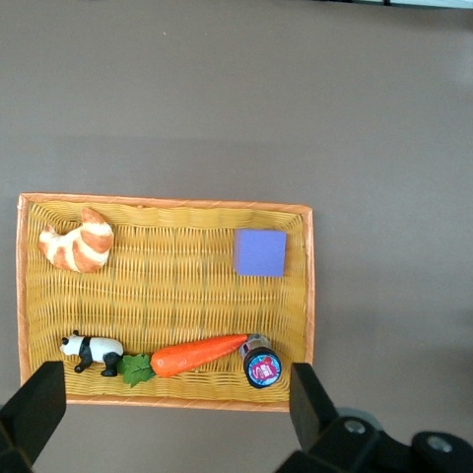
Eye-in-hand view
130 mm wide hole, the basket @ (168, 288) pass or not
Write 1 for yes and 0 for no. 0
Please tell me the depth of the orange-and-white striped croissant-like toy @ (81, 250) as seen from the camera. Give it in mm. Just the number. 517
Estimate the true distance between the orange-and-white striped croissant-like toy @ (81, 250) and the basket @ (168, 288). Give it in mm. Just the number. 139
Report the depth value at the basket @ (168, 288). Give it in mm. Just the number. 572
